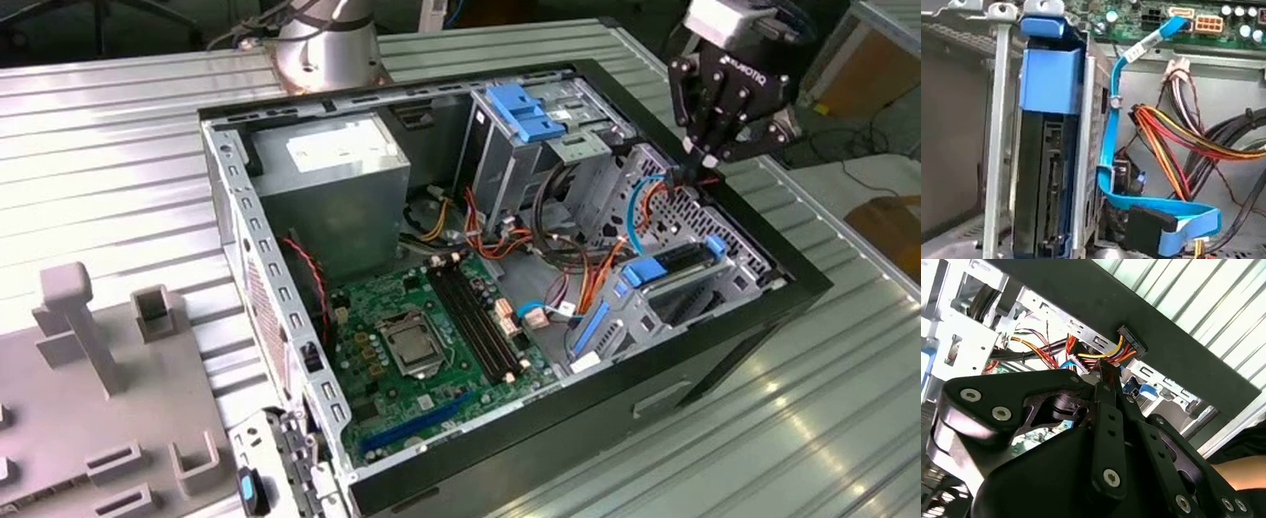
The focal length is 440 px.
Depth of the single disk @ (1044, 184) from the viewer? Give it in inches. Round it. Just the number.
8
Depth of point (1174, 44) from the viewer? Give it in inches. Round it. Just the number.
13
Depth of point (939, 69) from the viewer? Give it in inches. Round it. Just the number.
11
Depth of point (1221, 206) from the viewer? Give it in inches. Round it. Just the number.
13
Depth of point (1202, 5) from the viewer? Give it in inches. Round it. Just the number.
12
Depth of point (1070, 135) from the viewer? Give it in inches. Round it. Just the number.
8
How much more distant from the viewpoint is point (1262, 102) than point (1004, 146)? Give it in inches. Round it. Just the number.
5
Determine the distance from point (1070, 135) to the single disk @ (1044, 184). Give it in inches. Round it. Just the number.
1
